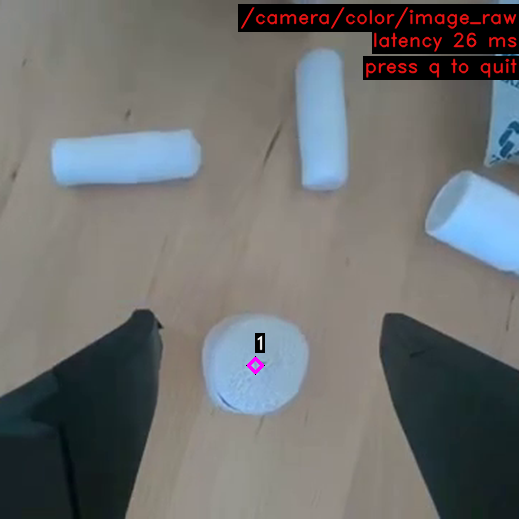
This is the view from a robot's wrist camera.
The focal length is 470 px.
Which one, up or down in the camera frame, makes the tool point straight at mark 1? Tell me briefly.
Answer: It has to go down to point at mark 1.
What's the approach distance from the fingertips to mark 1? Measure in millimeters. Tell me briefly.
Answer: Around 88 mm to go.
